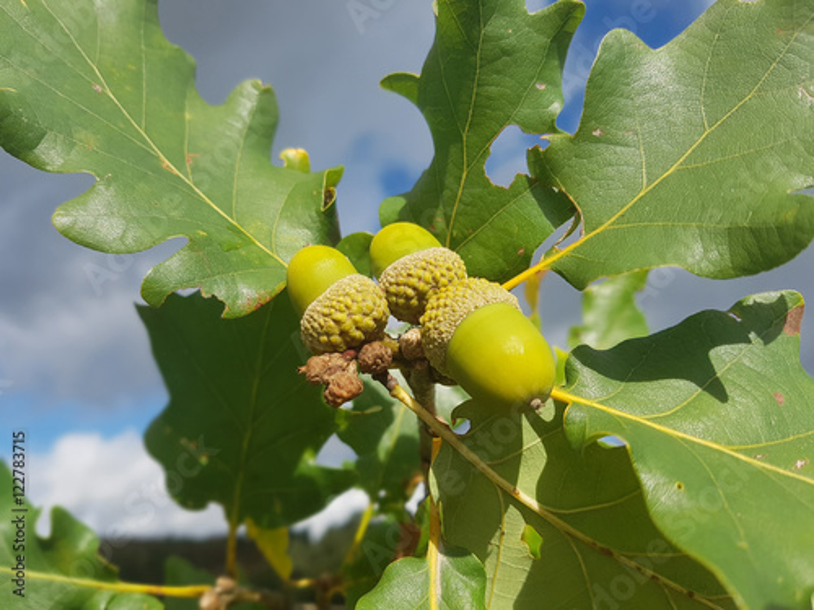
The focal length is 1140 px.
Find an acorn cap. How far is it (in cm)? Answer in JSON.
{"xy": [455, 314], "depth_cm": 17.6}
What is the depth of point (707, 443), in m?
0.176
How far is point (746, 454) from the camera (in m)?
0.174
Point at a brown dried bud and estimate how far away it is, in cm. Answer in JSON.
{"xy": [326, 368], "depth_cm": 17.9}
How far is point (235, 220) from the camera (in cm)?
20.7
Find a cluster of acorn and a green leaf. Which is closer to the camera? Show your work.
Cluster of acorn: pixel (425, 301), depth: about 18.7 cm
Green leaf: pixel (240, 413), depth: about 24.7 cm
Comparison: 18.7 < 24.7
Closer: cluster of acorn
